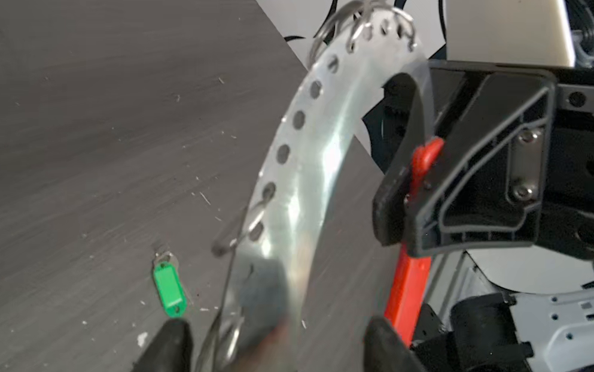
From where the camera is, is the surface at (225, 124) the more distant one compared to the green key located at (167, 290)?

Yes.

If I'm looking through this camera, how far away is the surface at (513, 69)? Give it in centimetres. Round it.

17 cm.

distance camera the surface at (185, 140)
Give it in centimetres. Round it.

49 cm.

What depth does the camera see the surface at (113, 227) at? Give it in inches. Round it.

15 in.

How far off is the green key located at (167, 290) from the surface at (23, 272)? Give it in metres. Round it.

0.12 m.

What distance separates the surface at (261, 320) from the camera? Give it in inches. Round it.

4 in.

